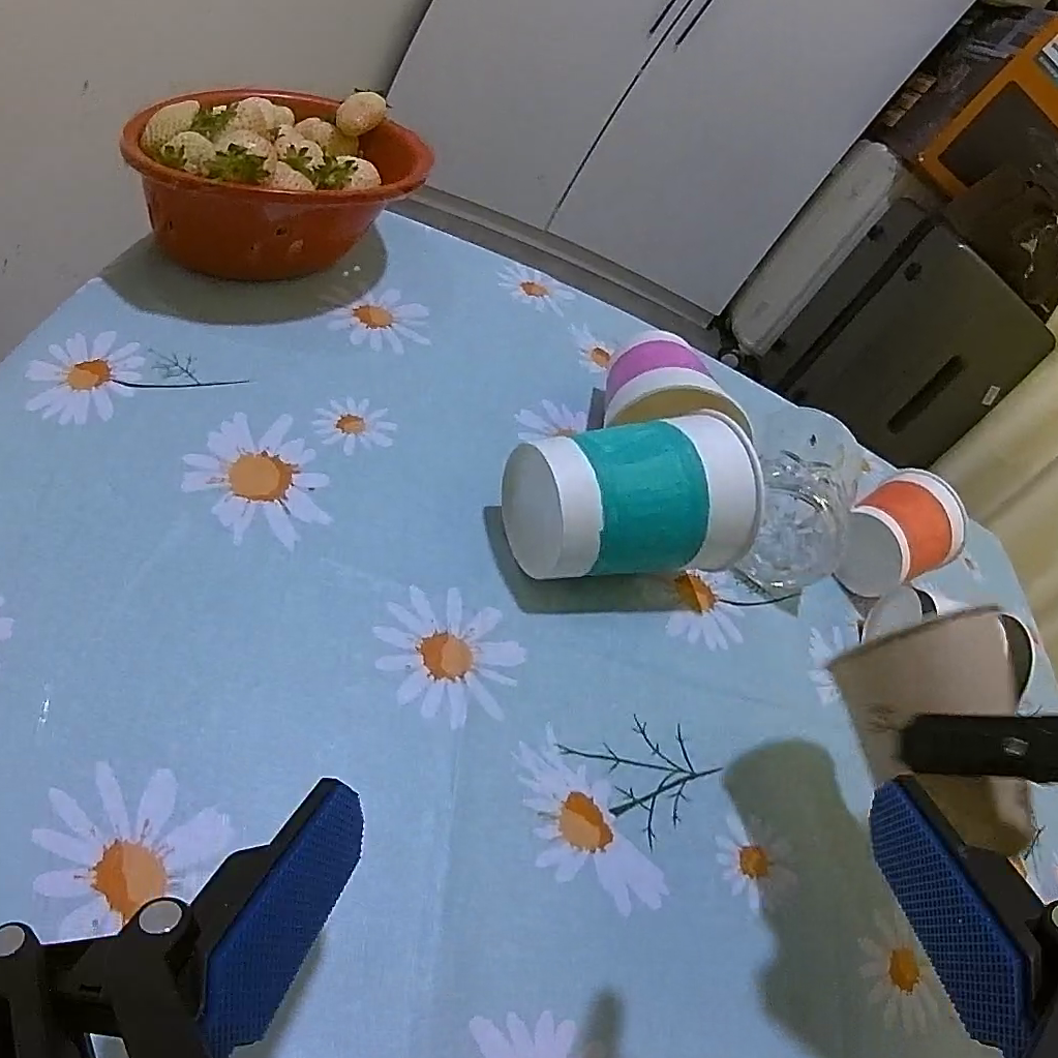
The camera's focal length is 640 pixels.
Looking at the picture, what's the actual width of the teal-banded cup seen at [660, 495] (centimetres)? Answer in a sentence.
The teal-banded cup seen at [660, 495] is roughly 5.8 centimetres across.

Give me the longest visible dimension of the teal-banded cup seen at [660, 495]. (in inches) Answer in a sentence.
In real life, the teal-banded cup seen at [660, 495] is about 4.2 inches long.

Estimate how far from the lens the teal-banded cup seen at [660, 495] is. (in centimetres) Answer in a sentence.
From the lens, the teal-banded cup seen at [660, 495] is about 23.9 centimetres away.

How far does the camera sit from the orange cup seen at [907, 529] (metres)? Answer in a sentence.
Relative to the camera, the orange cup seen at [907, 529] sits at a depth of 0.354 metres.

